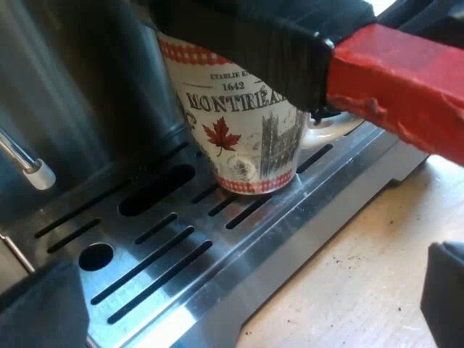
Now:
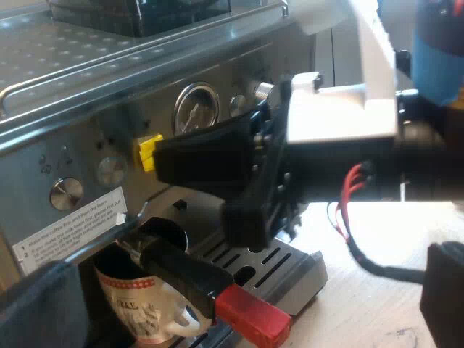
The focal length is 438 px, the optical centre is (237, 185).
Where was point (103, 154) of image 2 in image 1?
out of view
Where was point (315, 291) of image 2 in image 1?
[427, 152]
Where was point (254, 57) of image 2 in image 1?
out of view
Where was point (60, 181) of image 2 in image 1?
out of view
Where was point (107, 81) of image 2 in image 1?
out of view
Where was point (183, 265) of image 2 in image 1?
out of view
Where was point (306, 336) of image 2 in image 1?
[414, 213]
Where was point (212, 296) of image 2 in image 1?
[325, 41]
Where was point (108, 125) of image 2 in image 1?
out of view
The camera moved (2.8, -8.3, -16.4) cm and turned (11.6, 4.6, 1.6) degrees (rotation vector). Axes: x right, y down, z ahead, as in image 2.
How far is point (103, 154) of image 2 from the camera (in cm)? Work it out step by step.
Match in image 1: out of view, so can't triangulate
Estimated depth ≈ 24.8 cm
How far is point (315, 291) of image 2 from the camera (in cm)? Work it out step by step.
Match in image 1: (427, 152)
Lens distortion: small
Without the rotation = (427, 152) rotated by (-11.6, -4.6, -1.6) degrees = (387, 236)
Disparity in x = 387 - 315 = 72 px
Pixels from centre = 387 - 237 = 150 px
Depth = (focal length × move right - pixels from centre × move ahead) / disparity = (438 × 2.8 - 150 × (-16.4)) / 72 = (1226.4 - (-2460)) / 72 = 3686.4 / 72 = 51.2 cm
